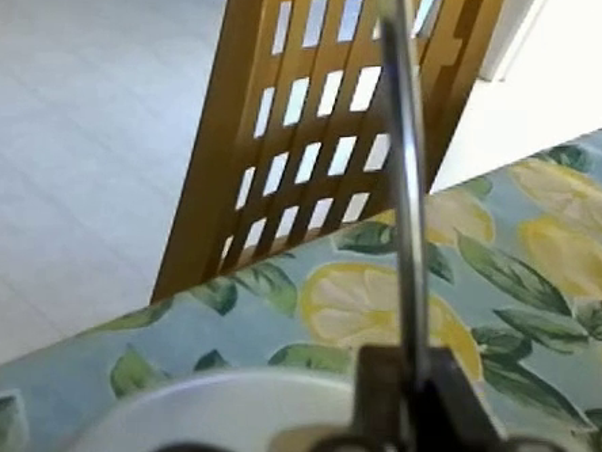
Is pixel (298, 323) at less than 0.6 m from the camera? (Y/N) Y
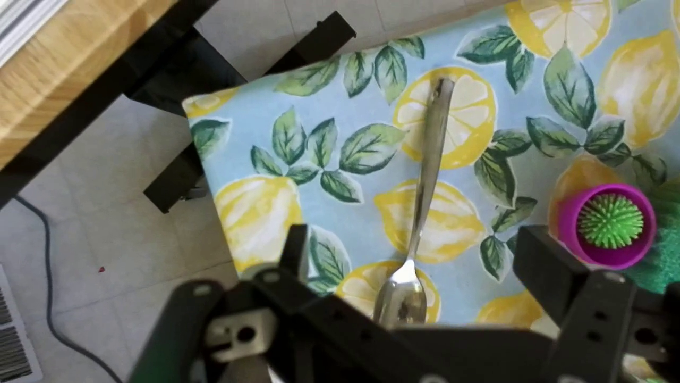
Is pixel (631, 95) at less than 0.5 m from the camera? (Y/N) Y
